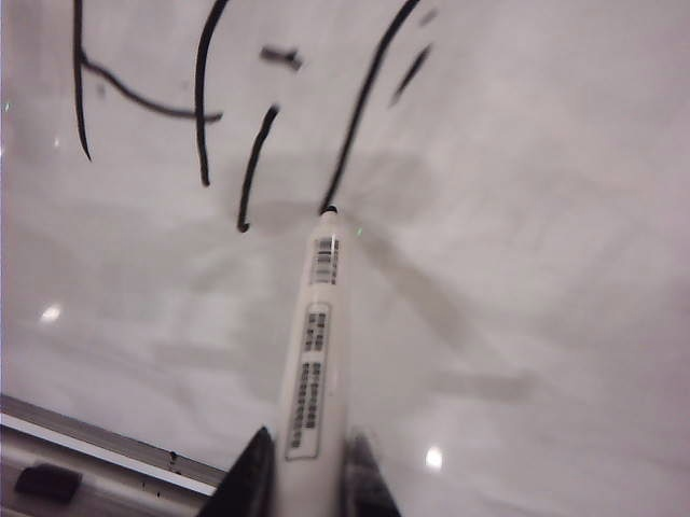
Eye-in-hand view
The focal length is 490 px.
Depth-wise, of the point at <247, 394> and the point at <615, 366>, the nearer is the point at <615, 366>.
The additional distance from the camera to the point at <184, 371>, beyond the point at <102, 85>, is 3 in.
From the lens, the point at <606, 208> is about 7 in away.
